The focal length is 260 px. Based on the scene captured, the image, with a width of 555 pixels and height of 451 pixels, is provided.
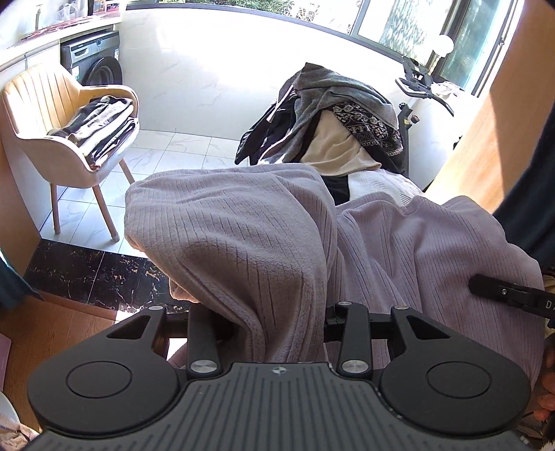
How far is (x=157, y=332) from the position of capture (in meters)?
0.07

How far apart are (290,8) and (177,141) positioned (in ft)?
4.18

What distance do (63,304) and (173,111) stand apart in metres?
1.52

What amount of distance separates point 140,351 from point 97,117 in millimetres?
1086

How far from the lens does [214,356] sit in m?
0.07

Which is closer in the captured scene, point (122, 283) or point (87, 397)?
point (87, 397)

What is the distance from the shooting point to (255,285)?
94mm

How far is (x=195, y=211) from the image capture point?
0.332 feet

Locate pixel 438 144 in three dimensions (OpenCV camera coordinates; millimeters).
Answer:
(971, -529, 1320)

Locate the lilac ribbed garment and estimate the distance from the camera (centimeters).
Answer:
[243,236], 9.9 centimeters

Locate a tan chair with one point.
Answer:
[52, 139]

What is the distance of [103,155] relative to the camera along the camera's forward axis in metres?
0.74

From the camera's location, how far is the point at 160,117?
1708mm

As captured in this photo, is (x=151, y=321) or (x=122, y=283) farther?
(x=122, y=283)

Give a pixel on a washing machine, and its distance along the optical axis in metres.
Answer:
(94, 62), 0.909 metres

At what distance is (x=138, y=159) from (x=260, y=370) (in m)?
1.83

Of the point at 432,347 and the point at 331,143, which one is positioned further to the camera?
the point at 331,143

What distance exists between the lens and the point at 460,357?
0.06m

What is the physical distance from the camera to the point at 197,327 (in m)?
0.08

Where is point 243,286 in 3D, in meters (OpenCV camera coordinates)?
(-0.014, 0.021, 0.094)
